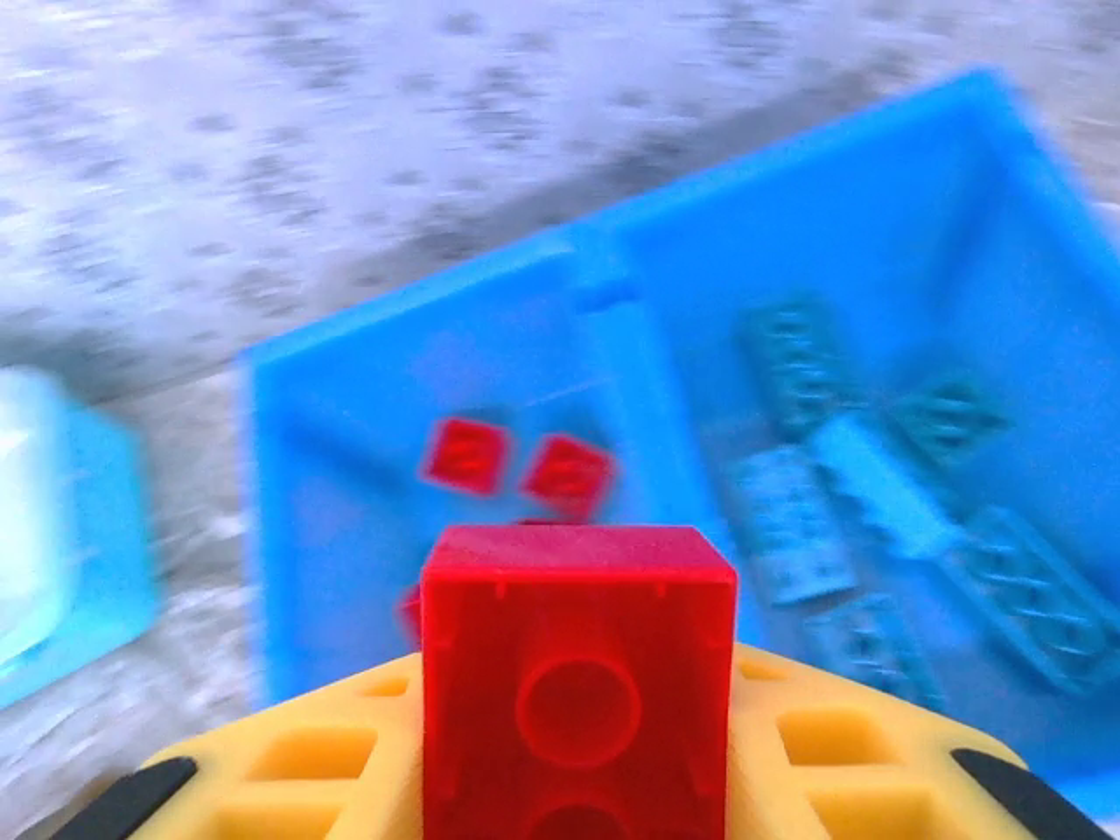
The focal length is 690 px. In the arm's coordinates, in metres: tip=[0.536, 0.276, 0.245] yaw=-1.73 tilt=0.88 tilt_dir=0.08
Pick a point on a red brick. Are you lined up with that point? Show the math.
Red brick: pixel (578, 665)
Going straight down, the gripper lands at: (570, 679)
Error right in the picture ≈ 0.009 m
Error up in the picture ≈ -0.001 m
Picture right, in the arm's axes = (cos(yaw), sin(yaw)) = (cos(-1.73), sin(-1.73)) = (-0.159, -0.987)
Picture up, in the arm's axes = (-sin(yaw), cos(yaw)) = (0.987, -0.159)
Move = error right × picture right + error up × picture up = 0.009 × (-0.159, -0.987) + (-0.001) × (0.987, -0.159) = (-0.002, -0.009) m
Target = tip + move = (0.536, 0.276) + (-0.002, -0.009) = (0.534, 0.267) m
Distance to move = √((-0.002)² + (-0.009)²) = 0.009 m
Lined up (within 0.02 m)? 0.009 < 0.02, so yes
